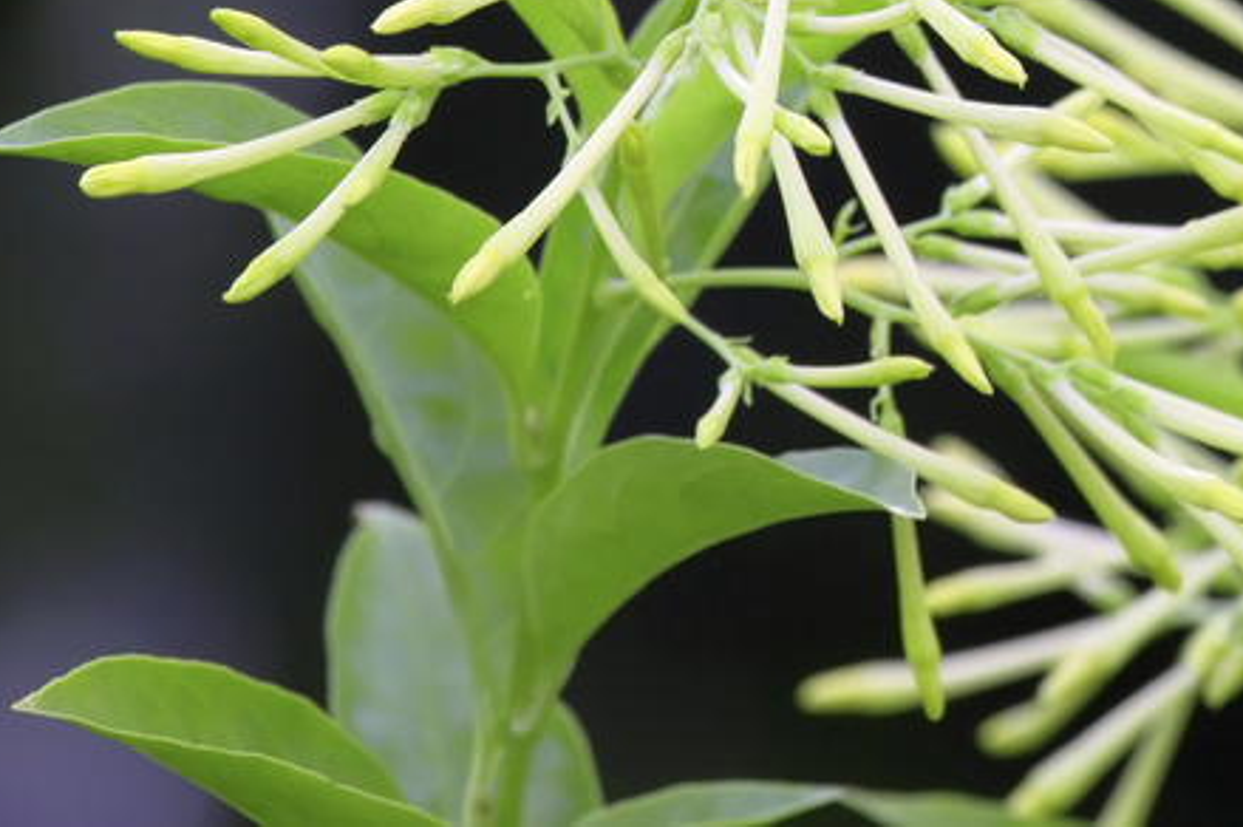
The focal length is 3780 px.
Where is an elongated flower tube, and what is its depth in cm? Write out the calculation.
Location: (230, 154)
Edge pixels: (80, 188), (400, 100)
Size in pixels = √((400 - 80)² + (188 - 100)²) = 332 px
Physical size ≈ 2.0 cm
Distance from the camera = focal length × physical size / size in pixels = 3780 × 2.0 / 332 = 22.8 cm
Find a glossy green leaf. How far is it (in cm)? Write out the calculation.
Location: (295, 188)
Edge pixels: (46, 109), (533, 301)
Size in pixels = √((533 - 46)² + (301 - 109)²) = 523 px
Physical size ≈ 3.5 cm
Distance from the camera = focal length × physical size / size in pixels = 3780 × 3.5 / 523 = 25.3 cm
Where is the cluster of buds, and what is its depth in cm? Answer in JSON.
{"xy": [799, 26], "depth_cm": 25.0}
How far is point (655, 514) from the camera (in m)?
0.254
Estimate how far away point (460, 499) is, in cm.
27.5
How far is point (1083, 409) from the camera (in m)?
0.256
